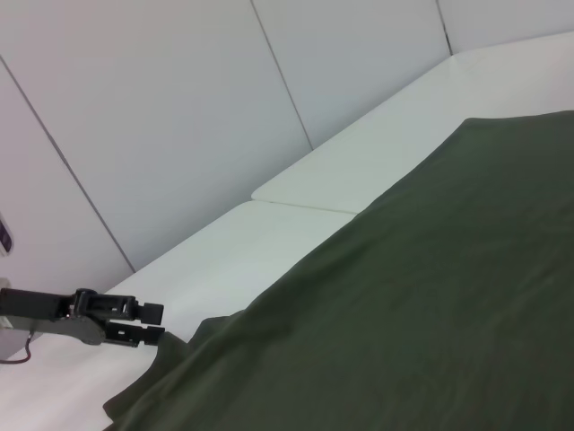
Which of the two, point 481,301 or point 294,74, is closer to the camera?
point 481,301

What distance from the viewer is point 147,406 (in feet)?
1.657

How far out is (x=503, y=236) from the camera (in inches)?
20.22

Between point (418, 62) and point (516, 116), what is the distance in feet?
1.429

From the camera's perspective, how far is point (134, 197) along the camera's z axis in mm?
901

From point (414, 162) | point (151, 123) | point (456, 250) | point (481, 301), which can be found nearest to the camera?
point (481, 301)

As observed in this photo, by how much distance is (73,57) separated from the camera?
0.815 m

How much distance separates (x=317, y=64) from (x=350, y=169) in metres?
0.289

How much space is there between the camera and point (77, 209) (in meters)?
0.858

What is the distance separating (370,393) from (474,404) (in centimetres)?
7.7

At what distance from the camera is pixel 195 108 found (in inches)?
36.54

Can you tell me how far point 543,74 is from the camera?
854 millimetres

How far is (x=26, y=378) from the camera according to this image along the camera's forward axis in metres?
0.671

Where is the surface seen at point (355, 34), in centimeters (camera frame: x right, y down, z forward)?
(12.3, -35.4, 106.1)

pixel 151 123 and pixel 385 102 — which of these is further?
pixel 385 102

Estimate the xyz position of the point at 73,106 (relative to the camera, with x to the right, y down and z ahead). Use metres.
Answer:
(-0.330, -0.167, 0.829)

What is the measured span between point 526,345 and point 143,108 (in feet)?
2.276
